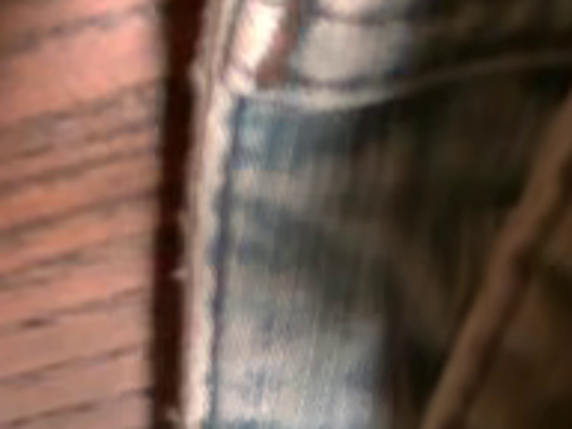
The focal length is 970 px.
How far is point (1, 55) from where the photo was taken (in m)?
0.081

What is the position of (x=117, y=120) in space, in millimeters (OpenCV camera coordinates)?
(-15, -8, 86)

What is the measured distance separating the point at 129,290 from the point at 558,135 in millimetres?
42

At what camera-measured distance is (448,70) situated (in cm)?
8.6

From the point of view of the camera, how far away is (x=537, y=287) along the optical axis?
0.090 metres

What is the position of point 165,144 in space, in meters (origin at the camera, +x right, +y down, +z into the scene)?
(-0.011, -0.006, 0.088)

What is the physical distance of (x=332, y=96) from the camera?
0.085 m

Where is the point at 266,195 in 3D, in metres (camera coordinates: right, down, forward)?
(-0.002, -0.002, 0.089)

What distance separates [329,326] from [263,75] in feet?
0.088

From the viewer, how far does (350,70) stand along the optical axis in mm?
84

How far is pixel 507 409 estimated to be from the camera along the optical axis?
0.095 m

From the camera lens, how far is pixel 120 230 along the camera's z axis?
0.295 feet

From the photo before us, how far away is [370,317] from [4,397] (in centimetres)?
3.6

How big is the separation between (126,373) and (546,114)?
0.156 ft

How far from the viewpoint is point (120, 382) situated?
0.096m

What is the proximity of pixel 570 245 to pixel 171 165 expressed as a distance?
0.037m

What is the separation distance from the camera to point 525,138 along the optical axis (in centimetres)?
9.0
